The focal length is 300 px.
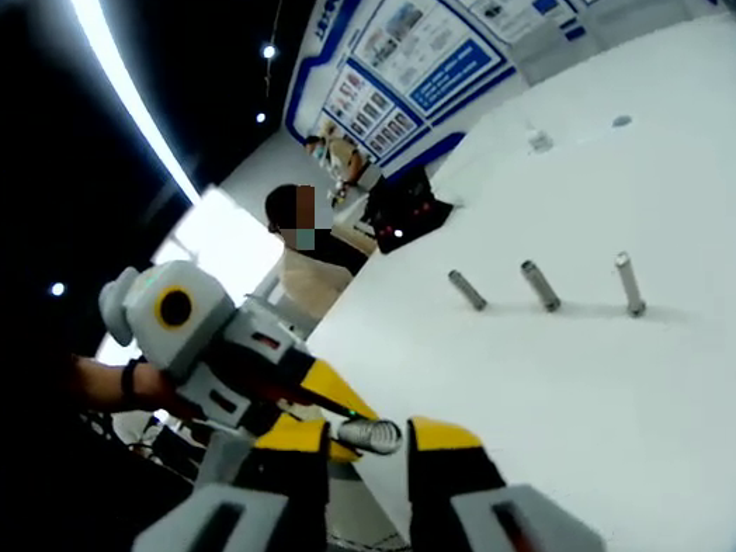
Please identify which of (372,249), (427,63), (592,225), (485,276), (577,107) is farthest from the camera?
(427,63)

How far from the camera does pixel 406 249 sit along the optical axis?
66.2cm

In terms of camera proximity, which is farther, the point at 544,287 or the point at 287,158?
the point at 287,158

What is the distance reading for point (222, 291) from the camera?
0.185m

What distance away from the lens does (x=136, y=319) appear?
13.3cm

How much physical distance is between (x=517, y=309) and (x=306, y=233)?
852 millimetres

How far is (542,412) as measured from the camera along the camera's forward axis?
173 mm

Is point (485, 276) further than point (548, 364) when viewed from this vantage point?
Yes

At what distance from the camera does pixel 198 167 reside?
3826mm

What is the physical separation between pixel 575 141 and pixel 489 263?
28.2 cm

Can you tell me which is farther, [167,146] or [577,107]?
[167,146]

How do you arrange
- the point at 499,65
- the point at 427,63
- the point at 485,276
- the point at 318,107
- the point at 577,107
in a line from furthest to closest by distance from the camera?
the point at 318,107 → the point at 427,63 → the point at 499,65 → the point at 577,107 → the point at 485,276

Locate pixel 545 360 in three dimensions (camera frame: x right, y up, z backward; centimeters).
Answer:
(14.6, -6.9, -20.4)

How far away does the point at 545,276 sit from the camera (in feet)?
0.875

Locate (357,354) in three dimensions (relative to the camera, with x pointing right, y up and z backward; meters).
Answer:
(-0.018, -0.134, -0.488)

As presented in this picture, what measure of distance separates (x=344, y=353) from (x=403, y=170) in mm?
3469

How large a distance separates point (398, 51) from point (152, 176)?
3.230 meters

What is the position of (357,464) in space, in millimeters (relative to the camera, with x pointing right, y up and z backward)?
(-12, -213, -285)

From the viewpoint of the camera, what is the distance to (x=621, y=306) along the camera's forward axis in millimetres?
168

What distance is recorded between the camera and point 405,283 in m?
0.541

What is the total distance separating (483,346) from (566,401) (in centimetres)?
11.8

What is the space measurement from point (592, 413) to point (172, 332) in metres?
0.278

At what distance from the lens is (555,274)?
25.5 centimetres
